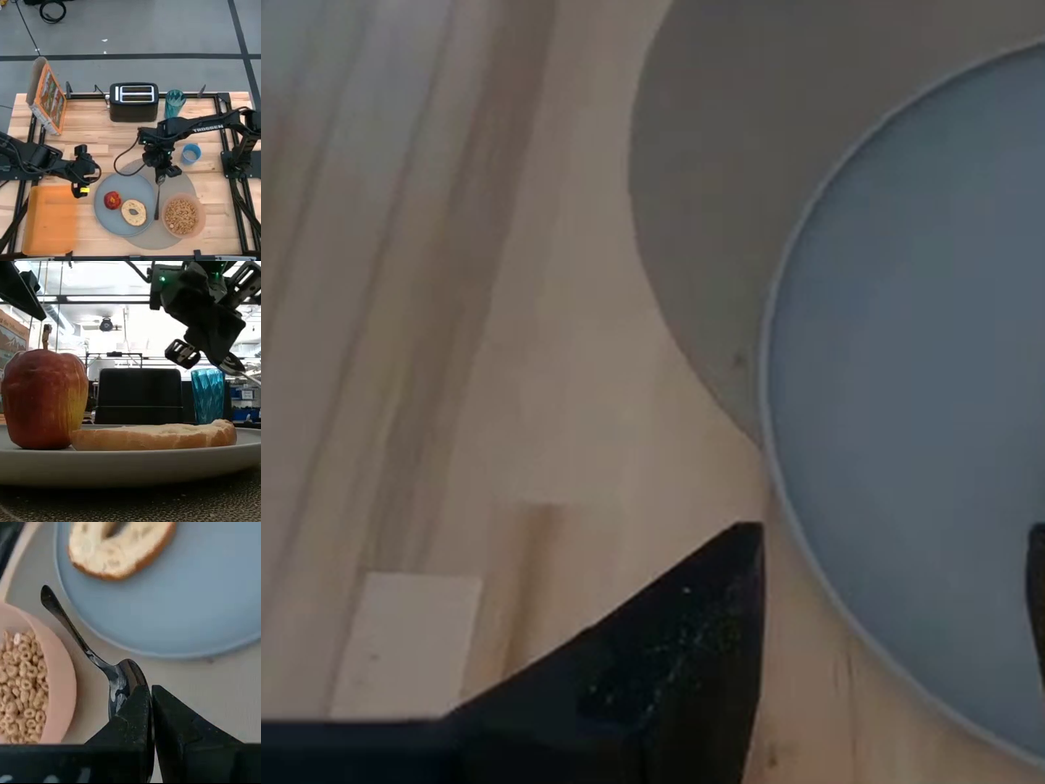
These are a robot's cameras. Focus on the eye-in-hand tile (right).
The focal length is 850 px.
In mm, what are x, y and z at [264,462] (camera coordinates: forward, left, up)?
(338, 136, -26)

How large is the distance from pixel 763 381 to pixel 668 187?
103mm

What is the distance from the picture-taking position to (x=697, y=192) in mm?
335

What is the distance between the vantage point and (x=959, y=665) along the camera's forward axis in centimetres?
23.4

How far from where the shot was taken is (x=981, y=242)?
28.9 centimetres

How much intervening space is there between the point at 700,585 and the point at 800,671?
0.617 feet

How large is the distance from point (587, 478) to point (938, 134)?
0.180 m

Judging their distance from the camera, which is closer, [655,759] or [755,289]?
[655,759]

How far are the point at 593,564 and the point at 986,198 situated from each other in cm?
19.0

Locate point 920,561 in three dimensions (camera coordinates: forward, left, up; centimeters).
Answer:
(25.1, -8.2, -5.3)

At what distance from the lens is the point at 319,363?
349 millimetres

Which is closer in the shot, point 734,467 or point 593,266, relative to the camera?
point 734,467

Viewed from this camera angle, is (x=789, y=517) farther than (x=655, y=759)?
Yes

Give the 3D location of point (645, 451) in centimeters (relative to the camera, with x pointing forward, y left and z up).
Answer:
(29.9, 0.2, -2.1)

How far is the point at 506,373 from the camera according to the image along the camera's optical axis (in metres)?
0.326

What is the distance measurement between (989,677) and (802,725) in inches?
2.29

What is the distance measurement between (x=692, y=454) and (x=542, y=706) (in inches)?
9.12

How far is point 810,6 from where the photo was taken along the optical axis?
0.357 meters

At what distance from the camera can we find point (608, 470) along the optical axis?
30.0 centimetres

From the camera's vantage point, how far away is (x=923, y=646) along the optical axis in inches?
9.39

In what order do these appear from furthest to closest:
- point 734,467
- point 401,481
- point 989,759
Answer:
1. point 401,481
2. point 734,467
3. point 989,759

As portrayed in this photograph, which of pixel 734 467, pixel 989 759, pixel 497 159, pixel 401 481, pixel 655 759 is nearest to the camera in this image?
pixel 655 759

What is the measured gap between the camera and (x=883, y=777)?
0.238 meters
